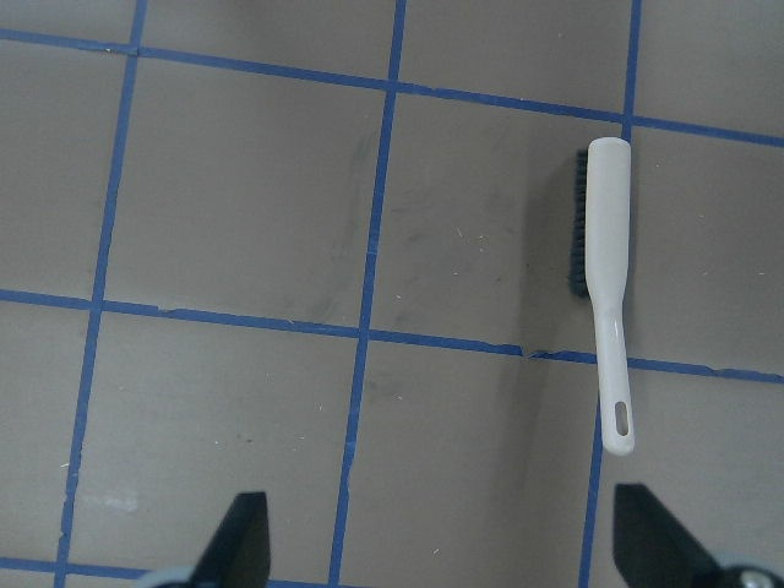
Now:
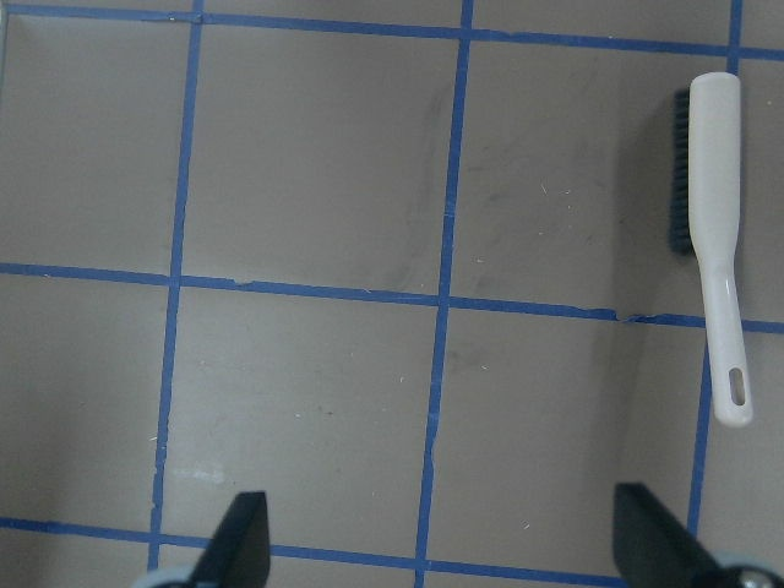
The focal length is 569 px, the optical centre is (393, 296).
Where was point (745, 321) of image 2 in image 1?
[631, 359]
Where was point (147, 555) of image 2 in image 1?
[52, 585]
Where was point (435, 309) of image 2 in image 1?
[355, 340]
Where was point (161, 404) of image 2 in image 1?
[75, 430]
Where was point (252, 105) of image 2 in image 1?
[185, 138]
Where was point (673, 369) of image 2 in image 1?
[571, 401]
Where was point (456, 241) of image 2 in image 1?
[377, 277]
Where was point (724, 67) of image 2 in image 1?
[619, 133]
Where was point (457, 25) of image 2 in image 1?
[384, 77]
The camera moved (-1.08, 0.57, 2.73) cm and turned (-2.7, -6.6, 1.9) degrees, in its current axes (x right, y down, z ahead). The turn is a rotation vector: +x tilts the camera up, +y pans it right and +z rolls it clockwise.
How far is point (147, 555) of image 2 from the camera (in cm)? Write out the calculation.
Match in image 1: (52, 585)
Lens distortion: small
Without the rotation = (52, 585) rotated by (2.7, 6.6, -1.9) degrees = (150, 546)
Shift in y = 546 - 555 = -9 px, too small to triangulate
Depth: about 52.1 cm
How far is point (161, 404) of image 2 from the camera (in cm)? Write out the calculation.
Match in image 1: (75, 430)
Lens distortion: small
Without the rotation = (75, 430) rotated by (2.7, 6.6, -1.9) degrees = (163, 404)
Shift in x = 163 - 161 = 2 px, too small to triangulate
Depth: about 51.8 cm
